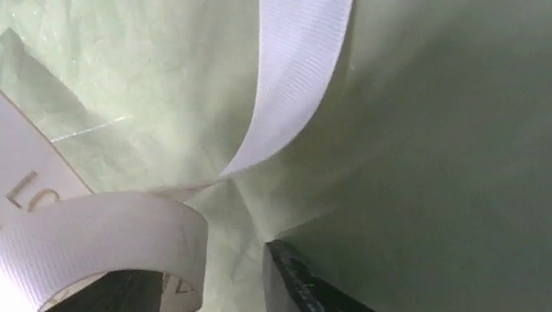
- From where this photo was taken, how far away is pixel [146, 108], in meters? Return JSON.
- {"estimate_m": 0.146}
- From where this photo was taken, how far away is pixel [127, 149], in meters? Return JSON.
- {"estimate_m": 0.163}
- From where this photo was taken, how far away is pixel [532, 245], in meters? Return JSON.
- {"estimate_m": 0.087}
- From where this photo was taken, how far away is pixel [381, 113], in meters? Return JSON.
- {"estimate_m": 0.098}
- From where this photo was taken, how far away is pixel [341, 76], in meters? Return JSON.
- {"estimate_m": 0.100}
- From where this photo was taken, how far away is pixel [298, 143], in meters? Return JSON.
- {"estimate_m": 0.117}
